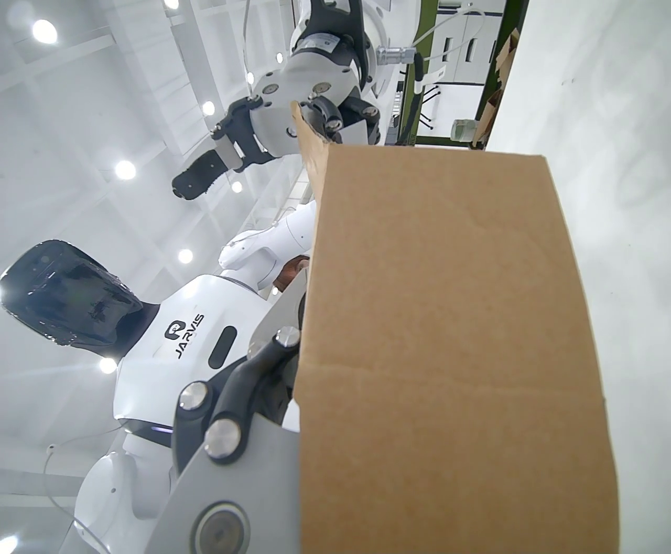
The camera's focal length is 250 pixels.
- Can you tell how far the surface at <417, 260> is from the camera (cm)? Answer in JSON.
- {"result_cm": 6.7}
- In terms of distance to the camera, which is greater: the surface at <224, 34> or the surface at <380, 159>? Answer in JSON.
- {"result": "surface at <224, 34>"}
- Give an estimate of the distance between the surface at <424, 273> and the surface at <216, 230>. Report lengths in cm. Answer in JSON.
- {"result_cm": 513.2}
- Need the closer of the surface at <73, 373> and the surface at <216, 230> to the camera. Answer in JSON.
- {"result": "surface at <73, 373>"}
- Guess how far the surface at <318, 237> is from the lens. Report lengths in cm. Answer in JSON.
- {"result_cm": 7.2}
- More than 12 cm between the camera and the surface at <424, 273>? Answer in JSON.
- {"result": false}
